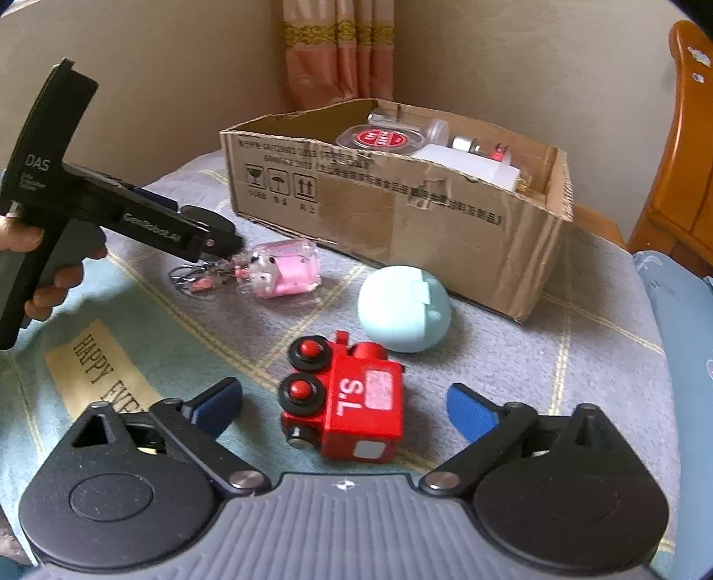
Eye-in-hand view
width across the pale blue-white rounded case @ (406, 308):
5.1 centimeters.
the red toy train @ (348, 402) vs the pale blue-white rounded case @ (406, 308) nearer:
The red toy train.
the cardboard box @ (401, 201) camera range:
18.3 centimeters.
